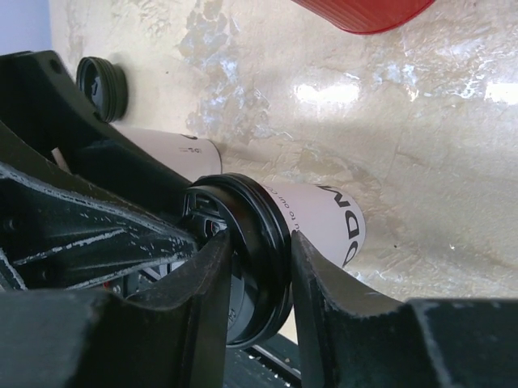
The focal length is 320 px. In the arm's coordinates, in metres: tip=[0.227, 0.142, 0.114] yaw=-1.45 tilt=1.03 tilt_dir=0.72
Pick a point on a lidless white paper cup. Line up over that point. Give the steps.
Lidless white paper cup: at (322, 212)
Going straight down, the gripper lands at: (354, 217)
Offset right in the picture ≈ 0.006 m (measured parallel to the ground, though from here the point appears left of the landing spot)
Offset up in the picture ≈ 0.009 m
Picture right, in the arm's axes = (cos(yaw), sin(yaw)) = (cos(-1.45), sin(-1.45)) = (0.121, -0.993)
Picture up, in the arm's axes = (-sin(yaw), cos(yaw)) = (0.993, 0.121)
Move = offset right × picture right + offset up × picture up = 0.006 × (0.121, -0.993) + 0.009 × (0.993, 0.121) = (0.010, -0.005) m
Target = tip + move = (0.227, 0.142) + (0.010, -0.005) = (0.237, 0.137) m
Distance to move = √(0.010² + (-0.005)²) = 0.011 m
Lined up to begin with (within 0.02 m)? 0.011 < 0.02, so yes
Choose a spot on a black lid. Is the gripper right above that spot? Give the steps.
Black lid: at (99, 78)
Going straight down, the gripper lands at: (354, 217)
Offset right in the picture ≈ -0.368 m
Offset up in the picture ≈ 0.156 m
Picture right, in the arm's axes = (cos(yaw), sin(yaw)) = (cos(-1.45), sin(-1.45)) = (0.121, -0.993)
Picture up, in the arm's axes = (-sin(yaw), cos(yaw)) = (0.993, 0.121)
Move = offset right × picture right + offset up × picture up = -0.368 × (0.121, -0.993) + 0.156 × (0.993, 0.121) = (0.110, 0.384) m
Target = tip + move = (0.227, 0.142) + (0.110, 0.384) = (0.337, 0.526) m
Distance to move = √(0.110² + 0.384²) = 0.399 m
Lined up (within 0.02 m)? 0.399 ≥ 0.02, so no
